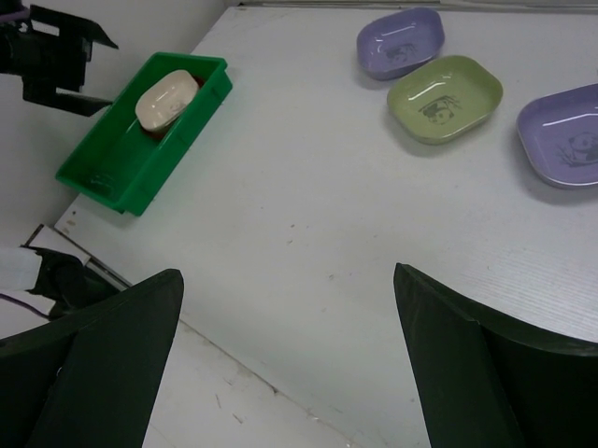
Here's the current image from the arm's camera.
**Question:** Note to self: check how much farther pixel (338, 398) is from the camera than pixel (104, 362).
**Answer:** 340 mm.

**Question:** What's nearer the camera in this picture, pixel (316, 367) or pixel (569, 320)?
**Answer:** Pixel (569, 320).

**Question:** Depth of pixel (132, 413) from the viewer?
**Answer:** 104 mm.

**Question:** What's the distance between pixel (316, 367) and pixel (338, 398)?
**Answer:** 45 mm.

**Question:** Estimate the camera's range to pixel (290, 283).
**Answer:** 521 mm.

